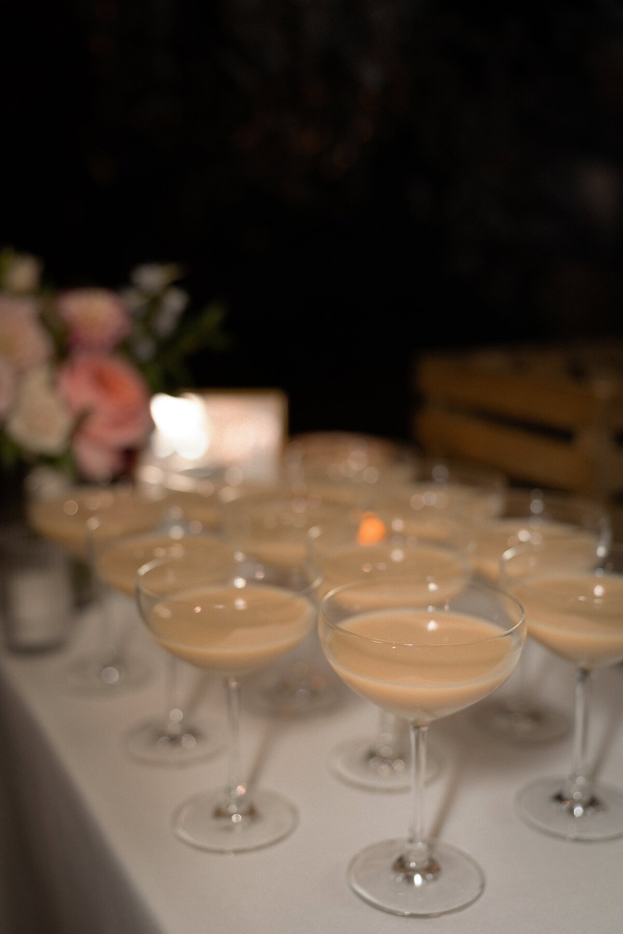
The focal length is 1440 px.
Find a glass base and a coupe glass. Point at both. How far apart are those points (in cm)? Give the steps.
Glass base: pixel (416, 887), depth: about 70.2 cm
Coupe glass: pixel (420, 694), depth: about 67.4 cm
Difference in the image plane: about 9.8 cm
Depth difference = 70.2 - 67.4 = 2.8 cm
Total distance = sqrt(difference in the image plane^2 + depth difference^2) = sqrt(9.8^2 + 2.8^2) = 10.2 cm
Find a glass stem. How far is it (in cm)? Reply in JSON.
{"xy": [235, 780], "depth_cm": 78.1}
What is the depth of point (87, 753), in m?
0.83
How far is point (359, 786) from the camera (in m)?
0.79
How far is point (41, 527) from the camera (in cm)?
103.8
